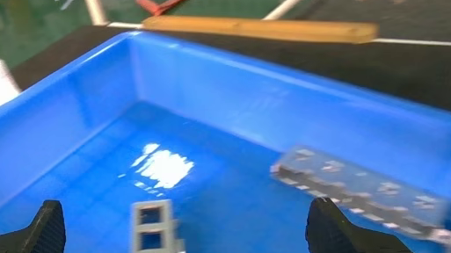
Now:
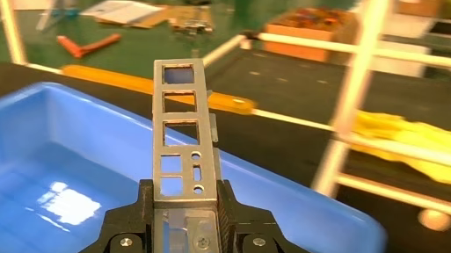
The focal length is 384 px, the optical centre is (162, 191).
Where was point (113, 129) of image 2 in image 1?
[207, 76]
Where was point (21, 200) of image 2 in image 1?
[111, 166]
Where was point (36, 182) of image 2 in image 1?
[126, 145]
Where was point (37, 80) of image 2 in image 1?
[117, 33]
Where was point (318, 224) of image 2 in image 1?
out of view
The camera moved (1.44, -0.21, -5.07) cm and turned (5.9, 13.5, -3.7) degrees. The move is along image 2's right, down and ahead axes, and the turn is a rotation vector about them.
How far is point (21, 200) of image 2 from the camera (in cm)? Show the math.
Same point in image 1: (111, 166)
Lens distortion: small
Corrected for the turn = (111, 166) rotated by (-5.9, -13.5, 3.7) degrees = (15, 199)
Parallax in x = 15 - 21 = -6 px, too small to triangulate
Depth by eye: about 36.0 cm
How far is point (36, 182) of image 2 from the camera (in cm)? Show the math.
Same point in image 1: (126, 145)
Lens distortion: small
Corrected for the turn = (126, 145) rotated by (-5.9, -13.5, 3.7) degrees = (33, 178)
Parallax in y = 178 - 182 = -4 px, too small to triangulate
Depth by eye: about 38.1 cm
